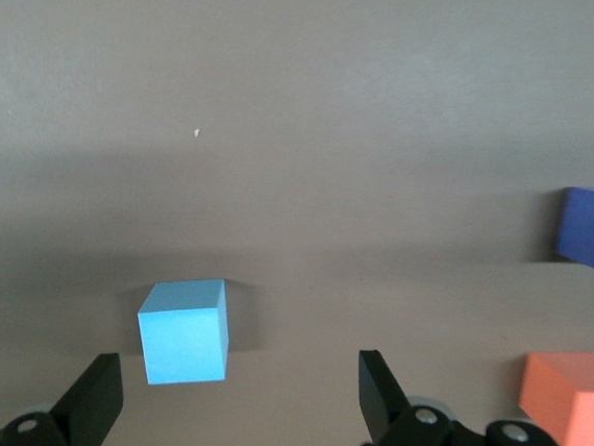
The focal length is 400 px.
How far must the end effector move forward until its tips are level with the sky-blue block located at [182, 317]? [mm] 134
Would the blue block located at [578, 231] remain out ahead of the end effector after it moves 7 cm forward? Yes.
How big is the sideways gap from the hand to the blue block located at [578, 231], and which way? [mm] right by 267
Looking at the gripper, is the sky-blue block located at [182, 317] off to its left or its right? left
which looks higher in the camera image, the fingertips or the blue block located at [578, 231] The blue block located at [578, 231].
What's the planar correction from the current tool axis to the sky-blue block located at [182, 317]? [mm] left by 51 / down by 34
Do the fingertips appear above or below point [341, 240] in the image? Below.
